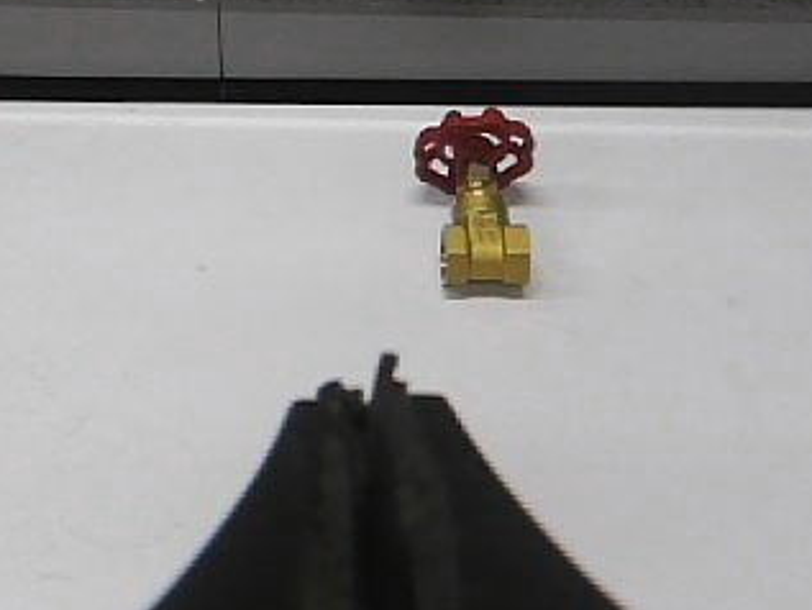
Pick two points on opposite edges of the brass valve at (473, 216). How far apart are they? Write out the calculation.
True size ≈ 7.2 cm
Endpoints: (473, 116), (473, 283)
Apparent size = 283 − 116 = 167 px
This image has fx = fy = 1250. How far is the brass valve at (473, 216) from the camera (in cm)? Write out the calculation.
Depth = focal length × true size / apparent size = 1250 × 7.2 / 167 = 53.9 cm
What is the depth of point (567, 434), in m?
0.45
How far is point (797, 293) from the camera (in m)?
0.51
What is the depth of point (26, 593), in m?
0.39
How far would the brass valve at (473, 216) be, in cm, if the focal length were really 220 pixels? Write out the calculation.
Depth = focal length × true size / apparent size = 220 × 7.2 / 167 = 9.5 cm
